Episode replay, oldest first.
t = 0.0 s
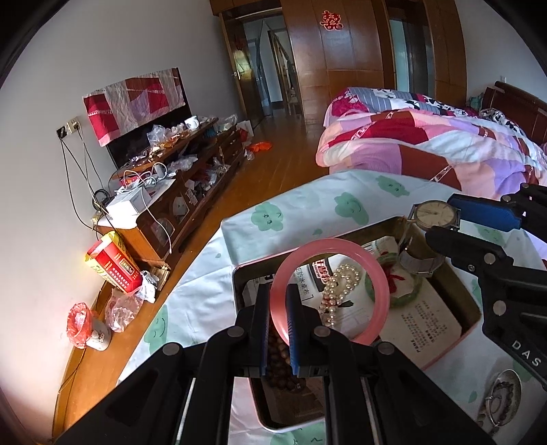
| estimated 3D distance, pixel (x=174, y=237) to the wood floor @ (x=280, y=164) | 117.0 cm |
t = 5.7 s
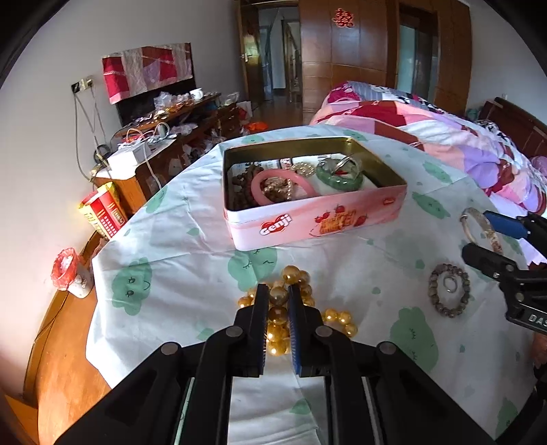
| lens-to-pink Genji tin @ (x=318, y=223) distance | 19.7 cm |
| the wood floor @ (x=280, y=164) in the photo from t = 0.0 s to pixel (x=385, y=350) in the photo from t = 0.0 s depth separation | 178.4 cm |
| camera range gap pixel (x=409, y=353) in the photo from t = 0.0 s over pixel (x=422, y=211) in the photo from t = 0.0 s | 2.1 cm |
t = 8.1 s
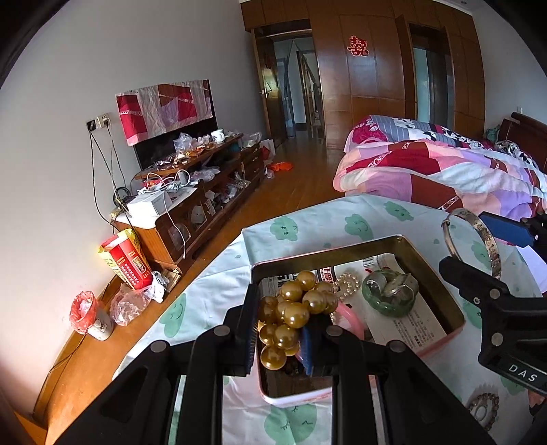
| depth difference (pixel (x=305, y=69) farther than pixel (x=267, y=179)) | 106.6 cm |
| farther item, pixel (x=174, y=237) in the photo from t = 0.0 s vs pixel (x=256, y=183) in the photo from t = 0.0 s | pixel (x=256, y=183) in the photo from t = 0.0 s |
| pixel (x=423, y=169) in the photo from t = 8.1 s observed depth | 62.0 cm |
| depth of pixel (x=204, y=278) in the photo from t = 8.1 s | 27.3 cm |
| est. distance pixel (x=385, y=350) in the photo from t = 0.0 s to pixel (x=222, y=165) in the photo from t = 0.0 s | 175.6 cm |
